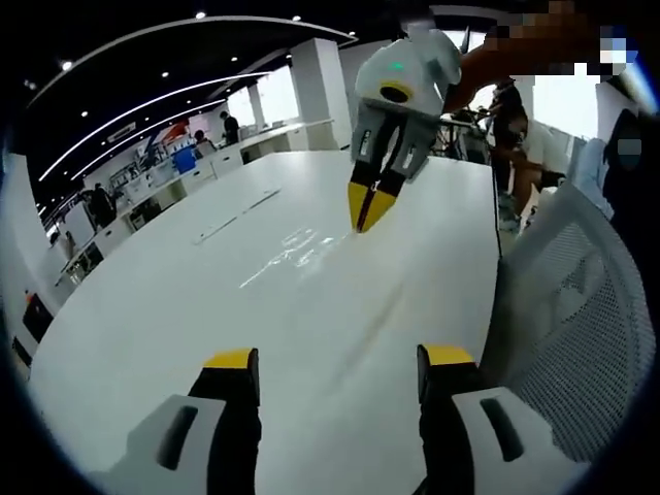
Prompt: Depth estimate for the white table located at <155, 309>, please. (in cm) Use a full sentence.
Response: The white table located at <155, 309> sits 29.4 cm from the camera.

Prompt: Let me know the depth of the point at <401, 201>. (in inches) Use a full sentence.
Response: Along the camera's viewing axis, the point at <401, 201> is 17.8 in out.

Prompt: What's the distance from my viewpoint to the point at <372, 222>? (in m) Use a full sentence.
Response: From where the picture was taken, the point at <372, 222> is about 0.209 m away.

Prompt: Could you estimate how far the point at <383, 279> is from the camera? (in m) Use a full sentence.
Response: From where the picture was taken, the point at <383, 279> is about 0.285 m away.

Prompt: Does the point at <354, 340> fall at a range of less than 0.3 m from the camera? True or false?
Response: True

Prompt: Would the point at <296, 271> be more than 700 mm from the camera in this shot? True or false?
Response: False

